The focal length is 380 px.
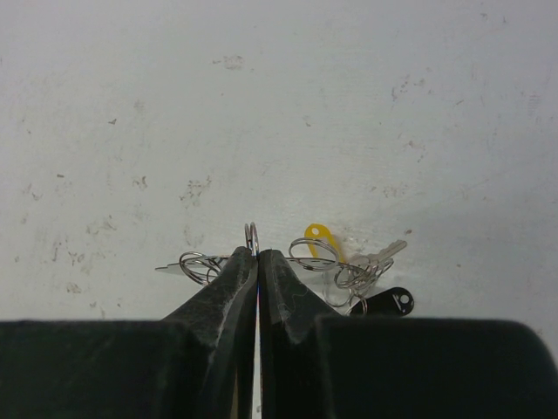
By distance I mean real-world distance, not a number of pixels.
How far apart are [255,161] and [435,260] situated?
179 mm

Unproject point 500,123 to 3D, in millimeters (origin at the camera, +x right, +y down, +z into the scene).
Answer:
(174, -67, 301)

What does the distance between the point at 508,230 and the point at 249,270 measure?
0.782ft

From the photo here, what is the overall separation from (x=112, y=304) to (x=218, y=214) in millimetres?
144

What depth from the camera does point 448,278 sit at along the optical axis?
0.934 ft

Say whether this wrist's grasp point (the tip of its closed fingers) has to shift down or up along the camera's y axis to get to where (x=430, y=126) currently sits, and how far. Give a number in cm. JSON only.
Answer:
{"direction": "up", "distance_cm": 8.7}

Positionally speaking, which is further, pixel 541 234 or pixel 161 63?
pixel 161 63

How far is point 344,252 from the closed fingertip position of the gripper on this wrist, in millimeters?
177

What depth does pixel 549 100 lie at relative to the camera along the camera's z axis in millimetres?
294

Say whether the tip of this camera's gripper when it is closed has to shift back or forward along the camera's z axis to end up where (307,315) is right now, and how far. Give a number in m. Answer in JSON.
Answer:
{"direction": "back", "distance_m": 0.068}

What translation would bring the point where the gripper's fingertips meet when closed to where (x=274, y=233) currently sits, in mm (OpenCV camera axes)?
(4, 3, 189)

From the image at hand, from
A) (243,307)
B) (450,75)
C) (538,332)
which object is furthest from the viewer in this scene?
(450,75)

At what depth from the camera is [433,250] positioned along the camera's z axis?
0.962 feet

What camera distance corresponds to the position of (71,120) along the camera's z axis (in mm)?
461

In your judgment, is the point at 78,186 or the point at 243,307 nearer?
the point at 243,307

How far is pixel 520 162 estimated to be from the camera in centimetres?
28.9

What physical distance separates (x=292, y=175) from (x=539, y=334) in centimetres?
21.8

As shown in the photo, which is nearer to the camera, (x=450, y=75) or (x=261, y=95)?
(x=450, y=75)

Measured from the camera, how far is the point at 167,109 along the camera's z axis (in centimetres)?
41.4

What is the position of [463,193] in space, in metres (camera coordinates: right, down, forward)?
(0.142, -0.013, 0.296)

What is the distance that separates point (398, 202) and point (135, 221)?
0.853 ft

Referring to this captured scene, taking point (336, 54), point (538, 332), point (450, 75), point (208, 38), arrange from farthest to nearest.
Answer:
point (208, 38) > point (336, 54) > point (450, 75) > point (538, 332)

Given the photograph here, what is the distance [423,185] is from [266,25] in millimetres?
236

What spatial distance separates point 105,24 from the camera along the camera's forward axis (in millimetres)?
486

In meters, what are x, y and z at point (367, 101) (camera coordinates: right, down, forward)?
(0.079, -0.096, 0.341)

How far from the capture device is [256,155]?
1.192ft

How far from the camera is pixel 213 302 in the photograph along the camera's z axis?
8.8 centimetres
